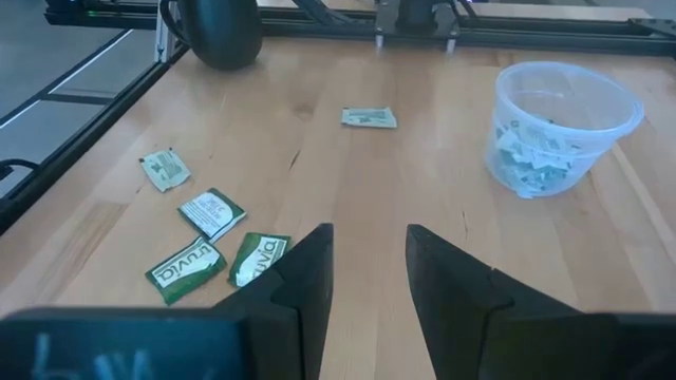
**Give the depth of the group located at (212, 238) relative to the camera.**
28.7 cm

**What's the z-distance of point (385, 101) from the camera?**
42.4 cm

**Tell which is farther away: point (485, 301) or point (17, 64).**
point (17, 64)

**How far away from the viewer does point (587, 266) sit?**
26.2 cm

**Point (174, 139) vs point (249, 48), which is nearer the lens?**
point (174, 139)

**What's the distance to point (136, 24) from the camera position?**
58.3 cm

